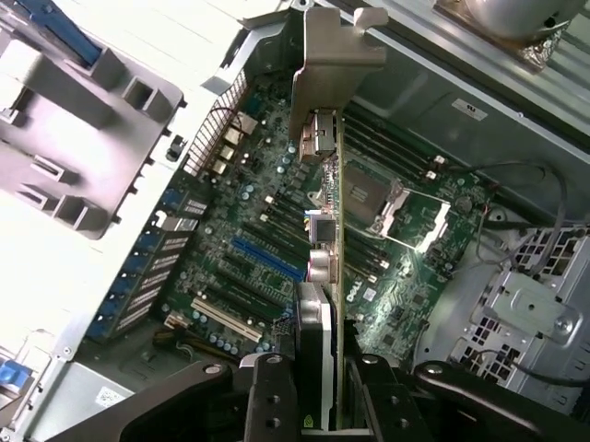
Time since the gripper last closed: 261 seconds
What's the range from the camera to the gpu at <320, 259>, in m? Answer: 0.142 metres
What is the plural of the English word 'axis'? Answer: The plural of 'axis' is 'axes'.
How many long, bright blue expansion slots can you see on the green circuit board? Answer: There is one bright blue slot on the board.
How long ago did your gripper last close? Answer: Your gripper last closed 261 seconds ago.
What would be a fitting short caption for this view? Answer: Gripper holding a card over an open computer
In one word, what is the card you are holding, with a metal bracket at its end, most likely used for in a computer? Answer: Graphics
